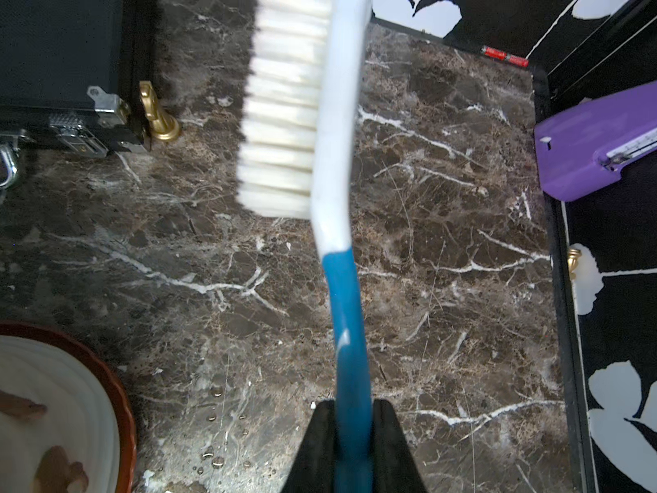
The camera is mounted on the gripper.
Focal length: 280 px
Looking at the spot at [354, 431] and the spot at [234, 388], the camera sits closer to the spot at [354, 431].
Looking at the spot at [588, 118] and the spot at [497, 93], the camera sits closer to the spot at [588, 118].
Looking at the spot at [573, 130] and the spot at [469, 398], the camera sits closer to the spot at [469, 398].
Going straight from the spot at [588, 118] to the spot at [469, 398] covers 36.6 centimeters.
The spot at [441, 230] has a depth from the camera of 34.0 centimeters.
